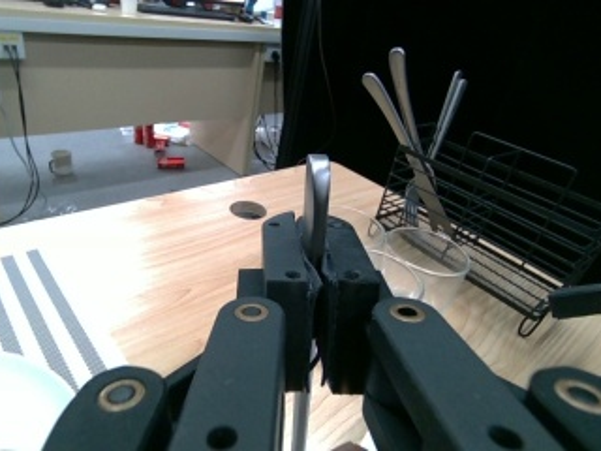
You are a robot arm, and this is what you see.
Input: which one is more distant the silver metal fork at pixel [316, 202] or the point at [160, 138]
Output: The point at [160, 138]
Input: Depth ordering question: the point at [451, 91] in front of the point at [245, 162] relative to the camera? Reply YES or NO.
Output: YES
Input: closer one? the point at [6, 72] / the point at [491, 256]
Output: The point at [491, 256]
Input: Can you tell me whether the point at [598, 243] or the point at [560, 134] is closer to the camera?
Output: The point at [598, 243]
